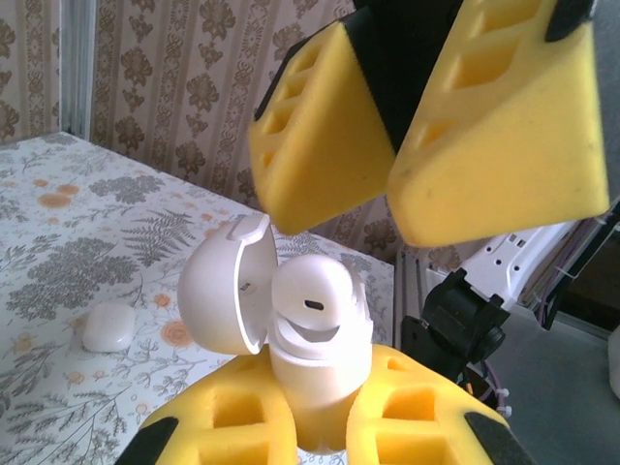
Who's closer to the camera, the white pebble-shaped plastic charging case at <218, 300> or the bench at <57, 243>?
=> the white pebble-shaped plastic charging case
How far from the camera would you say pixel <442, 419> is, in meters?
=> 0.061 m
Could you estimate how far the stubby white plastic earbud at <312, 286> is from the camera, in meters?
=> 0.070 m
Check whether the distance from the camera to pixel <473, 213> exceeds 0.046 m.
=> yes
Which is the closer of the two, pixel <216, 211> or pixel <509, 375>?
=> pixel <509, 375>
